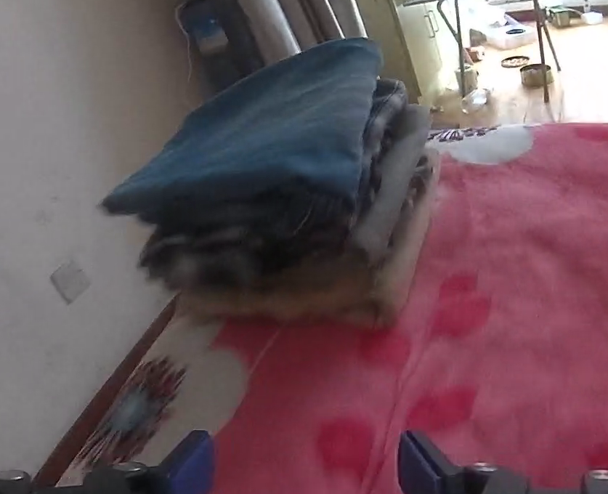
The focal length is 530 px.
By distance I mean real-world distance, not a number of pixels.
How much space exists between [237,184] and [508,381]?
239mm

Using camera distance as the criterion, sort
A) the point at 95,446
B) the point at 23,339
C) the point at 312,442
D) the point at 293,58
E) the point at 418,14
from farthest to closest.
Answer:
the point at 418,14 > the point at 23,339 > the point at 293,58 > the point at 95,446 > the point at 312,442

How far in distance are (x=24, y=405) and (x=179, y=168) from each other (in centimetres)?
89.7

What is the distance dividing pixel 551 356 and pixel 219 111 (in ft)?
1.242

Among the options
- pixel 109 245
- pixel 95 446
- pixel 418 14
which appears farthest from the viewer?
pixel 418 14

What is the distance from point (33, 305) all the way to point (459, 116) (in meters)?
1.558

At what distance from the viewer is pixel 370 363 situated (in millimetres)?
397

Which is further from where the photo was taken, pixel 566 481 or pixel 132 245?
pixel 132 245

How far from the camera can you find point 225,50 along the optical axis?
1422 millimetres

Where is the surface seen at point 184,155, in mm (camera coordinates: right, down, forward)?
(-108, -85, 484)

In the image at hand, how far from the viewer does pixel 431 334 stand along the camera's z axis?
401 millimetres

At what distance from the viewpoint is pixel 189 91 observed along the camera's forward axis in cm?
149.8

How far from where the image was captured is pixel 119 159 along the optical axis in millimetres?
1309

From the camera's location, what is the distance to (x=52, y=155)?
1.151 m

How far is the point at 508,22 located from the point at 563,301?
8.154ft

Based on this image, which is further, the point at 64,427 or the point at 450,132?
the point at 64,427

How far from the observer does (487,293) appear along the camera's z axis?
415 millimetres

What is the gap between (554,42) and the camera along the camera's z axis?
2.273 metres

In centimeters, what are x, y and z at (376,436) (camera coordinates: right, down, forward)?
(4.8, 12.3, 33.9)

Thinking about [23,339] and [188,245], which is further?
[23,339]

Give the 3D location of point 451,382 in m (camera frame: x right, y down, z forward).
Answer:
(0.102, 0.092, 0.357)

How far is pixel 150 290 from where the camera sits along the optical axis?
1383 mm

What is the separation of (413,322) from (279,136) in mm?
178
